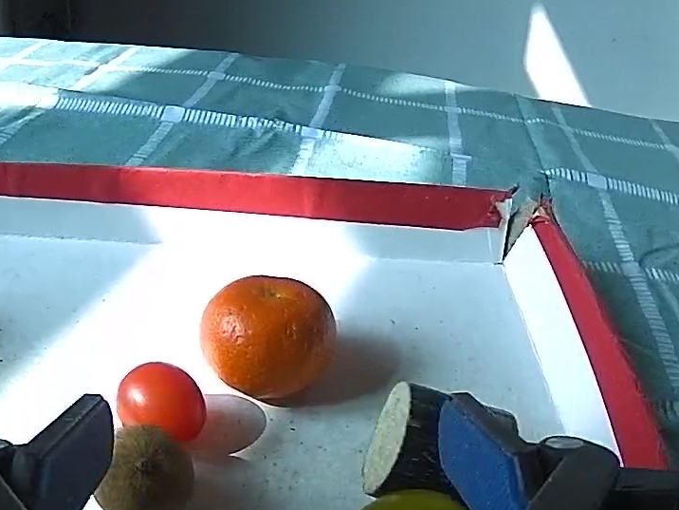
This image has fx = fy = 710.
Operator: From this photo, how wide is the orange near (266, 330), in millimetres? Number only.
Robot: 44
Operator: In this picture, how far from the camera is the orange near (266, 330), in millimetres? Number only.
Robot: 225
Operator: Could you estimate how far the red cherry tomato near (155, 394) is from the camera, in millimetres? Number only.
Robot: 206
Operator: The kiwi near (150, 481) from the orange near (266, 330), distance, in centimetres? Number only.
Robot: 6.6
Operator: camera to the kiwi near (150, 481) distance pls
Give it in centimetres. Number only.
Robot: 17.7
